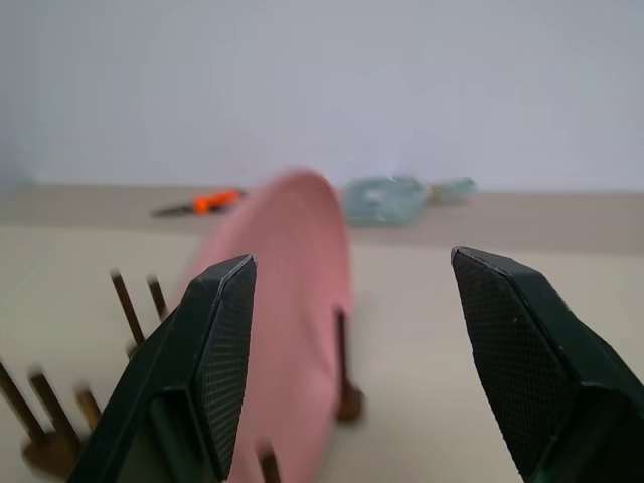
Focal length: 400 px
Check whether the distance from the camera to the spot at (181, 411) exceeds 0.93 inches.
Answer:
yep
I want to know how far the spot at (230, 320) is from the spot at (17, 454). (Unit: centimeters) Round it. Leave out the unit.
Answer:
31
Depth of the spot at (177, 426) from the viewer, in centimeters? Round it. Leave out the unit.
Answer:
6
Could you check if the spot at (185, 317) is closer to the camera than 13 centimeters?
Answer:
yep
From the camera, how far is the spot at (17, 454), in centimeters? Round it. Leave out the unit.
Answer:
28
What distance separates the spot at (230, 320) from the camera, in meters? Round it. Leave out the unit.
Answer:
0.08
